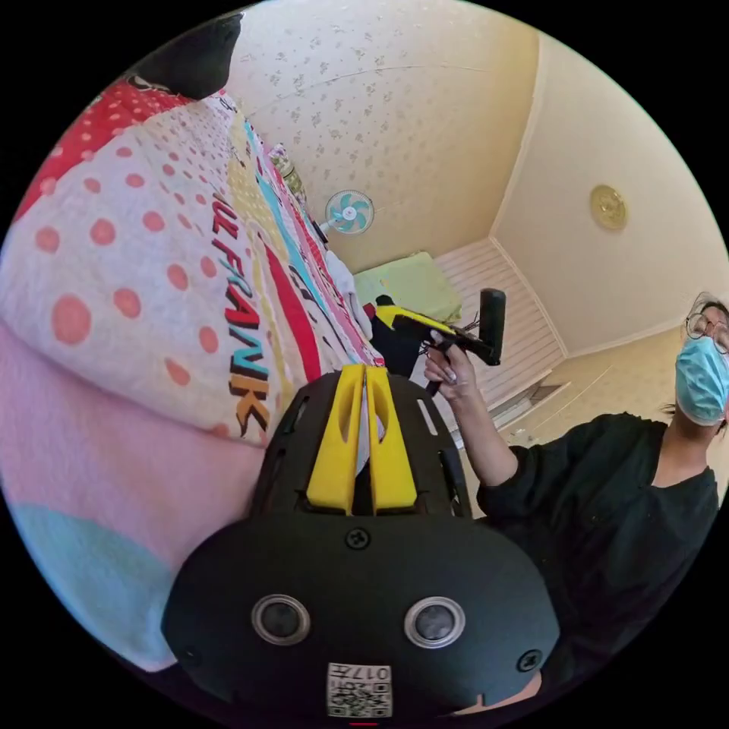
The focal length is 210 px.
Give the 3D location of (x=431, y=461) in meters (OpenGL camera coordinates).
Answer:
(0.024, -0.033, -0.072)

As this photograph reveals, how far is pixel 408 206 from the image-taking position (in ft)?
5.955

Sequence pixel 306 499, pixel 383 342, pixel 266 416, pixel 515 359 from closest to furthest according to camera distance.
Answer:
pixel 306 499
pixel 266 416
pixel 383 342
pixel 515 359

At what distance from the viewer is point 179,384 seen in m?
0.045

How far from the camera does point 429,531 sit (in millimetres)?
46

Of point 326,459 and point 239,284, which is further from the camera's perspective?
point 239,284

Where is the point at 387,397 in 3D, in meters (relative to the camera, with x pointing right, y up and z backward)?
(0.010, -0.012, -0.100)

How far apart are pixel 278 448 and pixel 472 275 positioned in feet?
11.252

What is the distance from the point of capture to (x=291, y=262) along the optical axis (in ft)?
0.837

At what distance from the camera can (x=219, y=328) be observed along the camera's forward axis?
7.0cm

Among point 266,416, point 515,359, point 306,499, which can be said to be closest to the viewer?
point 306,499

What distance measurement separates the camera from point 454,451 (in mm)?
75

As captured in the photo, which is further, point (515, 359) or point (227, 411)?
point (515, 359)

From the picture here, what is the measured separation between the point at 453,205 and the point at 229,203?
2.811 meters

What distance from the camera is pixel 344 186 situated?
1367 mm

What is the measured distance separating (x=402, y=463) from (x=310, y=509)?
0.035m

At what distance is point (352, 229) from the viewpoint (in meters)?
1.496

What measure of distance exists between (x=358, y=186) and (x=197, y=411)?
208.9 cm

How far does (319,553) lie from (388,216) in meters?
2.475

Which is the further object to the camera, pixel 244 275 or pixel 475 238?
pixel 475 238

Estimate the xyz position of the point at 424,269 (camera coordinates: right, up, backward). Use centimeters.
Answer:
(74.9, 133.9, -256.5)

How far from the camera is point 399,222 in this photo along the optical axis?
2.010m

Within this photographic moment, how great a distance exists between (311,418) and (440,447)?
54 millimetres
